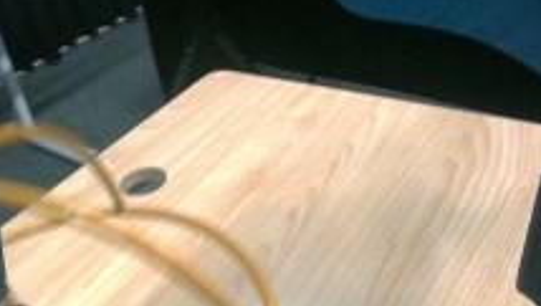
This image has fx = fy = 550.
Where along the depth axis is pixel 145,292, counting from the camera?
1.4 feet
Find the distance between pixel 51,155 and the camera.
5.8 feet
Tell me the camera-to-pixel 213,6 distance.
5.3 feet
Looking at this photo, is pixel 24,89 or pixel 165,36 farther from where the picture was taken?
pixel 24,89
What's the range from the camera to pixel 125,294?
1.4 feet
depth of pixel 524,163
1.8 feet
